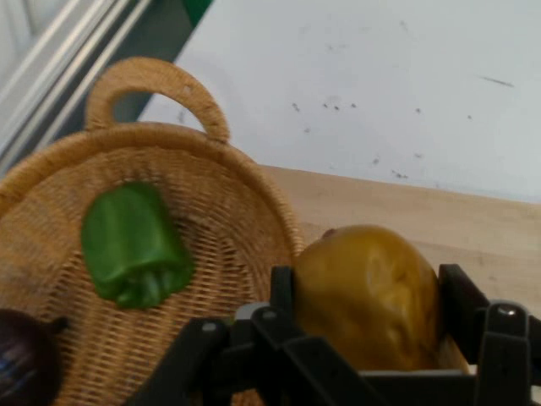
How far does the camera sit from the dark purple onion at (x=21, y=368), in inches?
~12.9 in.
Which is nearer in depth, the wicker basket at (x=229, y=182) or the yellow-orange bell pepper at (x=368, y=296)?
The yellow-orange bell pepper.
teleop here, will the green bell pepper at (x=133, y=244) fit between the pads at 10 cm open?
Yes.
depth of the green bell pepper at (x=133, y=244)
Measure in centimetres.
~34.7 cm.
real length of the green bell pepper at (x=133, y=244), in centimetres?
~9.1 cm.
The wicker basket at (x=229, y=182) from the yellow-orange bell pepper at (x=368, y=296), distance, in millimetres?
~241 mm.
